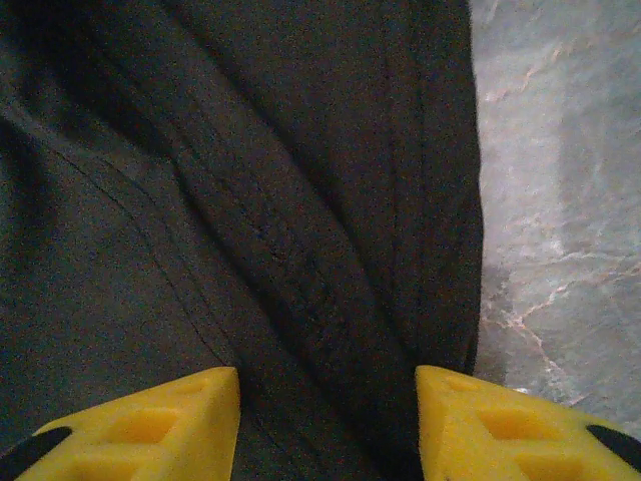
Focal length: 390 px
Input: What's the left-right separation from the fingertips to the black cloth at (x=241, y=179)?
Output: Left 19 mm.
Input: How far does the hand have to reach forward to get level with the black cloth?
Output: 19 mm.
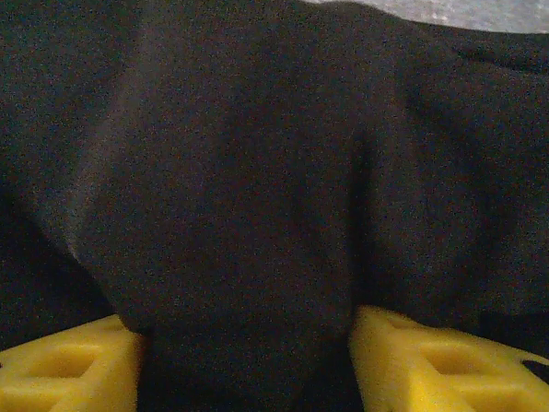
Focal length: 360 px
Input: What's the left-right separation from the fingertips to the black cloth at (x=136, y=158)?
Output: Left 25 mm.
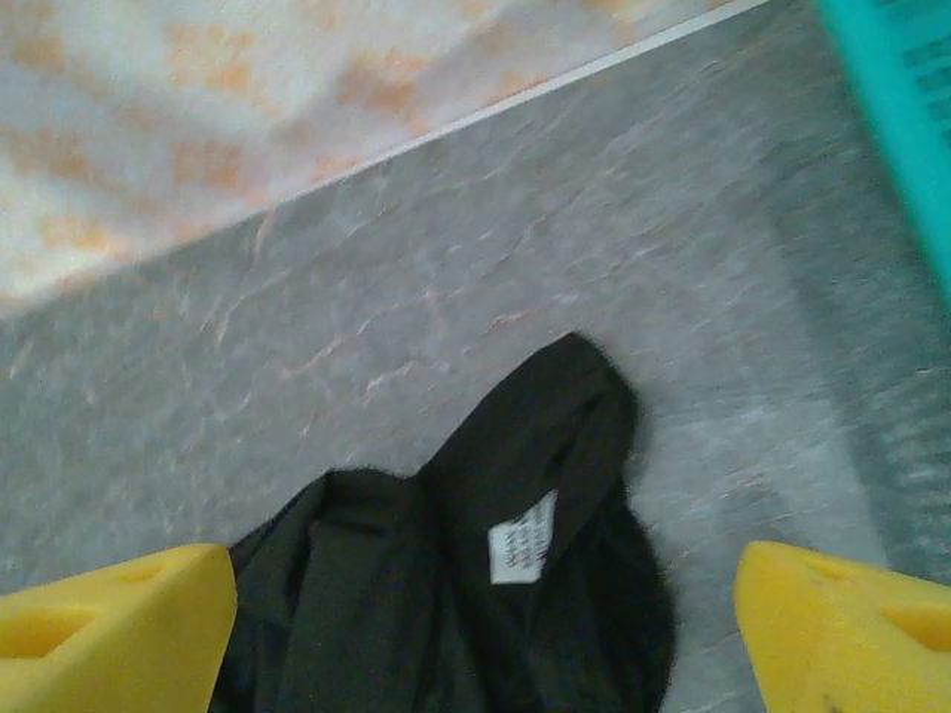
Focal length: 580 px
Input: What's the left-right separation from the fingertips to the black cloth t-shirt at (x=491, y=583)?
Output: Right 4 mm.
